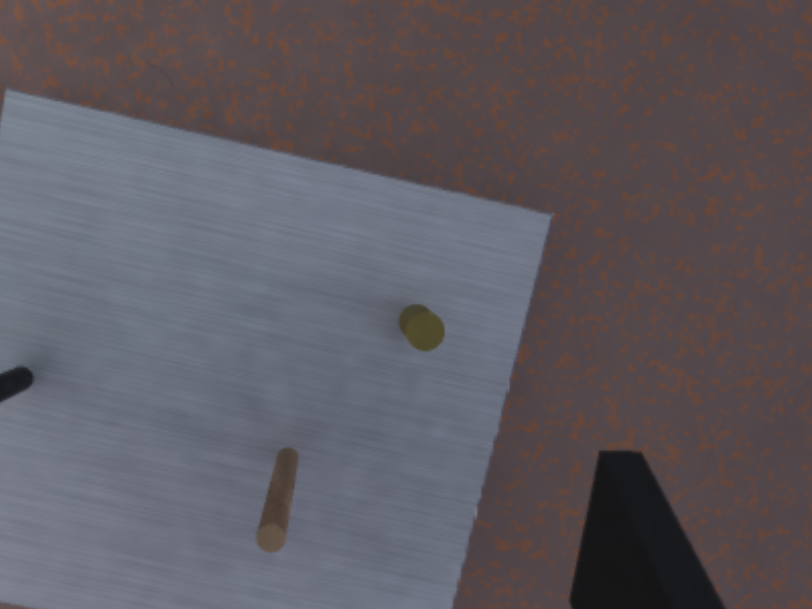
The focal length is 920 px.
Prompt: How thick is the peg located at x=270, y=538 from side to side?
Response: Approximately 0.4 cm

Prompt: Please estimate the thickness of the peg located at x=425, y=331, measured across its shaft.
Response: Approximately 0.7 cm

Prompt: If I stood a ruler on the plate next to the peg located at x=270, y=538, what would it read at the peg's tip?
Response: Approximately 5.0 cm

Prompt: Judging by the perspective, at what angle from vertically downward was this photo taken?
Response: Approximately 6 degrees

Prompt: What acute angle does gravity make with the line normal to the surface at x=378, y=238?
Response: Approximately 0 degrees

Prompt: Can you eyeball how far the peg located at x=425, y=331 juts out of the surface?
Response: Approximately 1.9 cm

